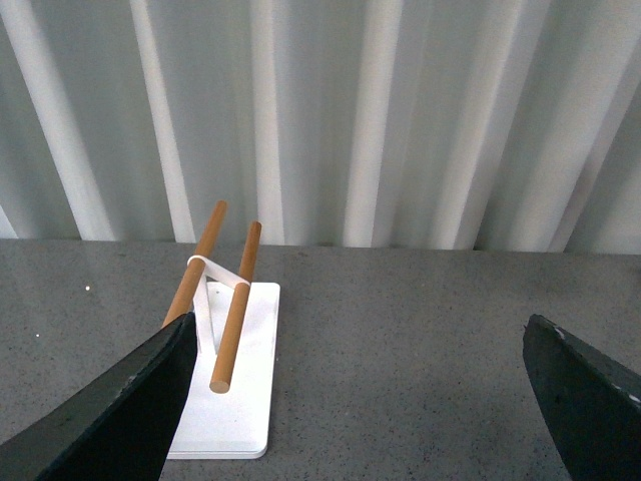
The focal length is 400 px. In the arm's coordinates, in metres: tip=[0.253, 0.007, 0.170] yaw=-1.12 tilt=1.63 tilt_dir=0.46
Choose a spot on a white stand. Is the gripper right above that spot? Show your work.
White stand: at (236, 402)
Spot straight below the gripper: below the picture
Offset right in the picture ≈ -0.086 m
Offset up in the picture ≈ 0.206 m
Picture right, in the arm's axes = (cos(yaw), sin(yaw)) = (cos(-1.12), sin(-1.12)) = (0.436, -0.900)
Picture up, in the arm's axes = (-sin(yaw), cos(yaw)) = (0.900, 0.436)
Move = offset right · picture right + offset up · picture up = -0.086 · (0.436, -0.900) + 0.206 · (0.900, 0.436) = (0.148, 0.167) m
Goal = tip + move = (0.253, 0.007) + (0.148, 0.167) = (0.401, 0.174) m
Length of the move = √(0.148² + 0.167²) = 0.223 m
Lined up (within 0.02 m)? 0.223 ≥ 0.02, so no
